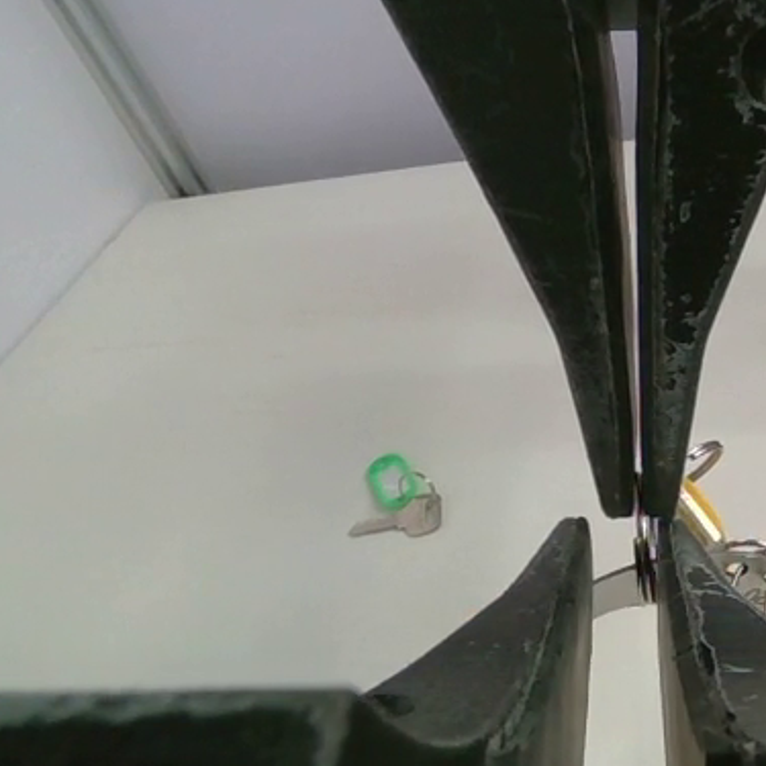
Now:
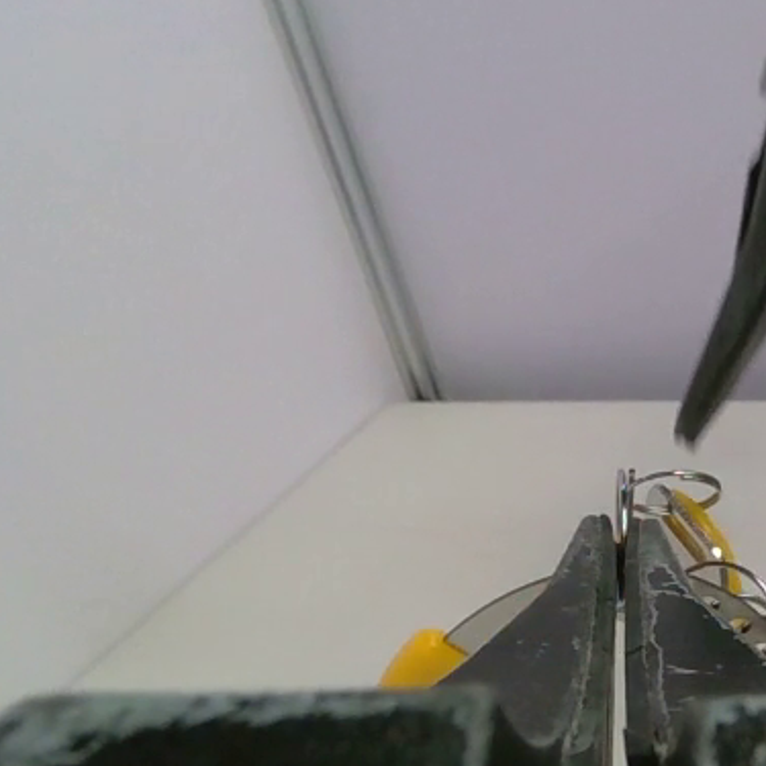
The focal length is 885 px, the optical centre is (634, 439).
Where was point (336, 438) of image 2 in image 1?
[86, 253]
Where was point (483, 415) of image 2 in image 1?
[260, 205]
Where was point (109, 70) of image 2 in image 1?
out of view
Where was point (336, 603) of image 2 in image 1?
[118, 436]
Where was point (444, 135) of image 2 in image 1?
out of view
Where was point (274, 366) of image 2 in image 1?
out of view
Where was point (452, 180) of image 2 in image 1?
out of view
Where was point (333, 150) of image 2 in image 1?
out of view
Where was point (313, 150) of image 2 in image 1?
out of view
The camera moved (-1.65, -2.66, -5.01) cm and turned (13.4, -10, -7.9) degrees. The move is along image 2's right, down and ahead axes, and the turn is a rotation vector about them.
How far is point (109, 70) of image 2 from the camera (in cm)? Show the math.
In image 1: out of view, so can't triangulate
Depth by eye ~ 67.3 cm
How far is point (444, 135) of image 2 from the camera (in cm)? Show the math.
In image 1: out of view, so can't triangulate
Depth by eye ~ 85.3 cm
